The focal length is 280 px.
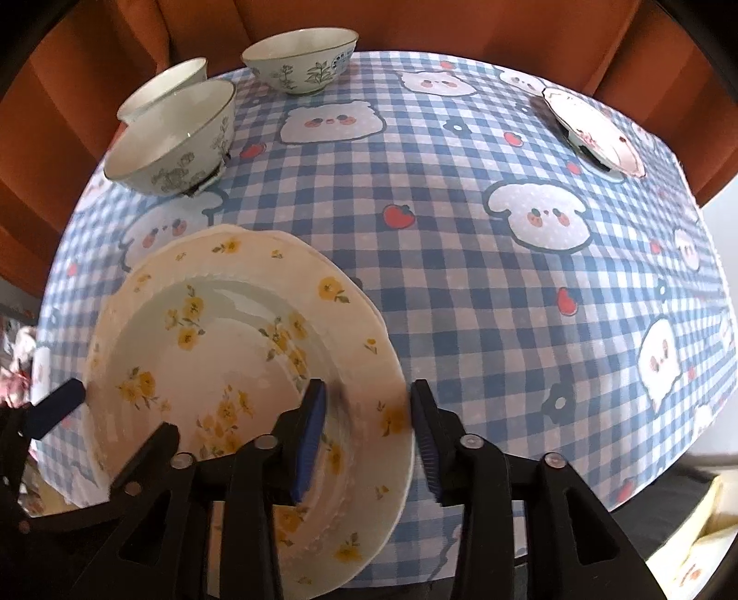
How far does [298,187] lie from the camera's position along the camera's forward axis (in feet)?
0.66

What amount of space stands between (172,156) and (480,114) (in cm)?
30.3

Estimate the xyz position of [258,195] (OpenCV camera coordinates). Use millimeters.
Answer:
(-86, -96, 199)

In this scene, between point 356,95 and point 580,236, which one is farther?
point 356,95

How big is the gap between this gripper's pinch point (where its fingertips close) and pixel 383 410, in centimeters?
1.8

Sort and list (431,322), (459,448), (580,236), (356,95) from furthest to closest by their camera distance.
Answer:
(356,95), (580,236), (431,322), (459,448)

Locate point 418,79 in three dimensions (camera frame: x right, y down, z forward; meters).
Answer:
(0.066, -0.302, 0.263)

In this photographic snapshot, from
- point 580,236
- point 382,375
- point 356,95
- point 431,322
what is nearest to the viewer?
point 382,375

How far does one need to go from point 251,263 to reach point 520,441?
0.19 m

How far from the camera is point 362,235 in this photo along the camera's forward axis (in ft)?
0.61

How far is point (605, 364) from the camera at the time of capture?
0.532ft

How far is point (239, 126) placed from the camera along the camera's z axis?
0.23m

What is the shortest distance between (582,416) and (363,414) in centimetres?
16.4

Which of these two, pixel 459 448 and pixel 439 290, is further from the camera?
pixel 439 290

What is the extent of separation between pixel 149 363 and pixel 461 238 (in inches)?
8.58

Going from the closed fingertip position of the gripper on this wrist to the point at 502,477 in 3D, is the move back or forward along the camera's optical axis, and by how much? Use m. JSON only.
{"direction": "back", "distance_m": 0.071}

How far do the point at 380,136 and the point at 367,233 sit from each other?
0.11 metres

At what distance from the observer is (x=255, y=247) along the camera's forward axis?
0.14 metres

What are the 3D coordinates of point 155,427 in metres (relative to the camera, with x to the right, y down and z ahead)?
(-0.121, 0.063, 0.120)

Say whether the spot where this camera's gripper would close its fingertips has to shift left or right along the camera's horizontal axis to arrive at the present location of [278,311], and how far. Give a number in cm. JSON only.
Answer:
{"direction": "left", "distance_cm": 4.3}

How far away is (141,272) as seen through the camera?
0.429 ft

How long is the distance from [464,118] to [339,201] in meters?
0.18

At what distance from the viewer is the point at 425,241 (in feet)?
0.61

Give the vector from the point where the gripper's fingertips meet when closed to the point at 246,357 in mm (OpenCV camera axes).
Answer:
(-63, -16, 7)

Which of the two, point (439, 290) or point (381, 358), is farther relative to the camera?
point (439, 290)

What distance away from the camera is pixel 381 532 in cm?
9.2

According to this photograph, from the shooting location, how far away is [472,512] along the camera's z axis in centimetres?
4.9
